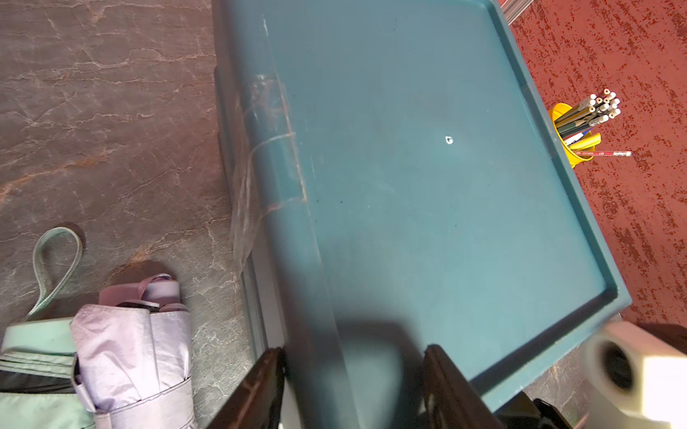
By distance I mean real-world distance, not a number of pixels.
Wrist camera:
The distance from the spot at pixel [338, 155] to the spot at pixel [160, 305] is 211 millimetres.
In this photo, of the spot at pixel [420, 301] and the spot at pixel [433, 0], the one closer to the camera is the spot at pixel [420, 301].
From the viewpoint of this photo, the spot at pixel [244, 397] is 74 millimetres away.
Relative to the camera, the spot at pixel [387, 397] sits at a depth of 89 millimetres.
